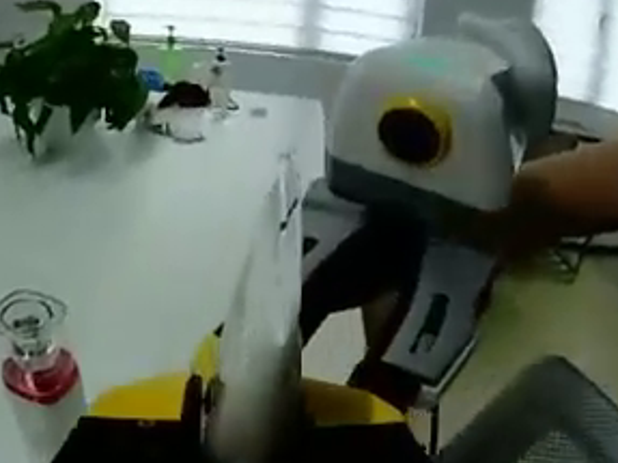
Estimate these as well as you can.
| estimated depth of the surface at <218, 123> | 1.3 m |
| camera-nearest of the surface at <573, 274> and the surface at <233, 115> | the surface at <233, 115> |
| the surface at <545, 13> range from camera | 2.2 m |
